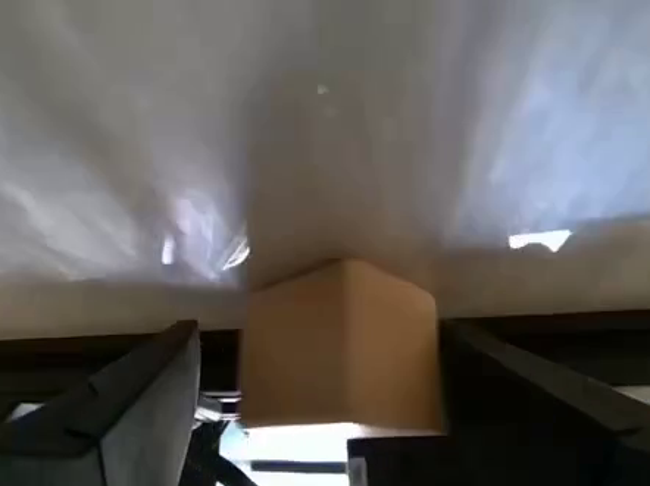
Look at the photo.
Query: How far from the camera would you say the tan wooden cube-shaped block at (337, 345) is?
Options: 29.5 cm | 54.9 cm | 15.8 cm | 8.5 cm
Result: 8.5 cm
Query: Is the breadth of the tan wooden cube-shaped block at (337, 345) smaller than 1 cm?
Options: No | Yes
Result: No
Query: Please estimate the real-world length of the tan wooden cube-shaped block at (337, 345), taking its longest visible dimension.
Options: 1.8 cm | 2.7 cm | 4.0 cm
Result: 4.0 cm
